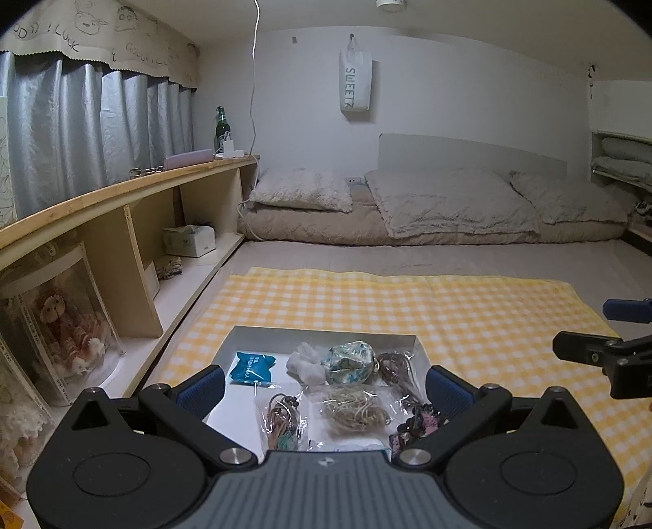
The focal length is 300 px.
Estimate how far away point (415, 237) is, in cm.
105.7
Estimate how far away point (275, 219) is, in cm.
105.5
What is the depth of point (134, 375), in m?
0.41
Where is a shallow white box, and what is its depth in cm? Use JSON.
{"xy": [232, 417], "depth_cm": 37.5}
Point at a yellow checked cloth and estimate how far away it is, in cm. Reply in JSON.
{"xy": [490, 329], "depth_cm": 58.2}
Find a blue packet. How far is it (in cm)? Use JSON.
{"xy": [252, 368], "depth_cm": 45.0}
